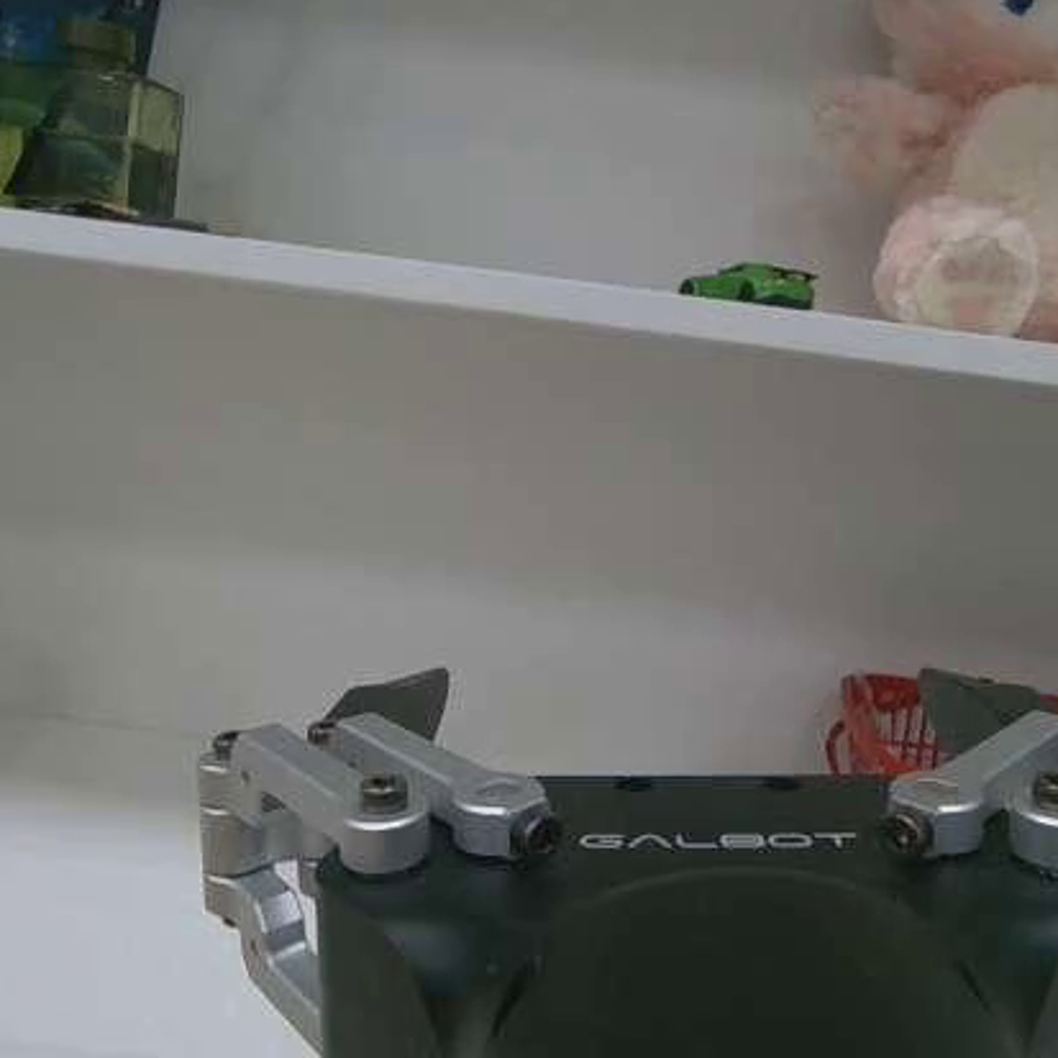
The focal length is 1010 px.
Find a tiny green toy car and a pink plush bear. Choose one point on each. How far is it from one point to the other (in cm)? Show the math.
Tiny green toy car: pixel (746, 283), depth ≈ 50.6 cm
Pink plush bear: pixel (1031, 180), depth ≈ 55.8 cm
Gap in the image plane ≈ 17.7 cm
Depth gap = 55.8 - 50.6 = 5.2 cm
Total distance = sqrt(gap in the image plane^2 + depth gap^2) = sqrt(17.7^2 + 5.2^2) = 18.4 cm
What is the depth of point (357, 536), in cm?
71.7
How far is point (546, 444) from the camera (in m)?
0.708
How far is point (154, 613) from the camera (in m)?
0.725
